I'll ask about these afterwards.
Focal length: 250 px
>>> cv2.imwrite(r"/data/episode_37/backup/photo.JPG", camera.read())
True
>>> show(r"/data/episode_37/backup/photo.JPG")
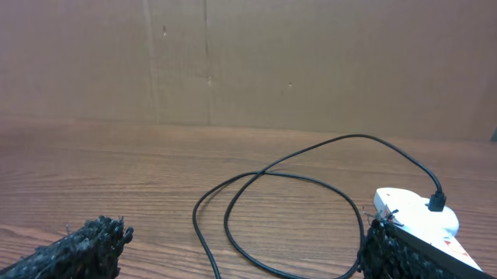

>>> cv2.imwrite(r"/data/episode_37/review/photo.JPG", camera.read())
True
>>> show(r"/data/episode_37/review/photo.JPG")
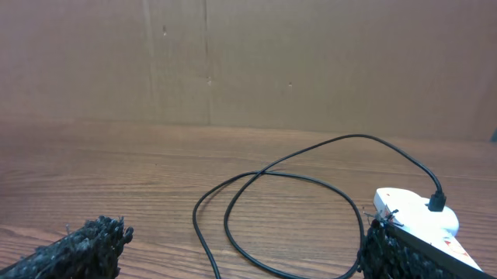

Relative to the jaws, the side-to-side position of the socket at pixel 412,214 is 0.189 meters right.
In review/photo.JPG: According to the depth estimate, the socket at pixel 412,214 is 0.287 meters from the camera.
